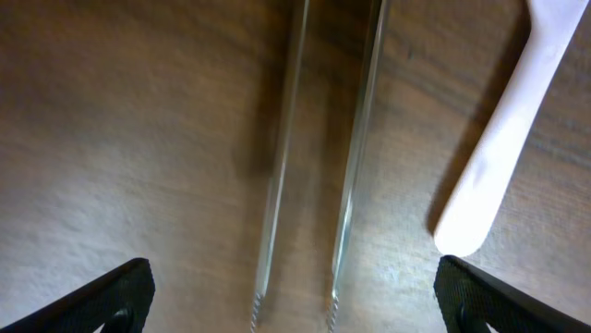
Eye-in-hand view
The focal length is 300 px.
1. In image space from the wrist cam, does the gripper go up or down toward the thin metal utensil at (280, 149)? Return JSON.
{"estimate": "up"}
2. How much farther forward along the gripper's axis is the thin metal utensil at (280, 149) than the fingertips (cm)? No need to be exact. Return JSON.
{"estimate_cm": 4}
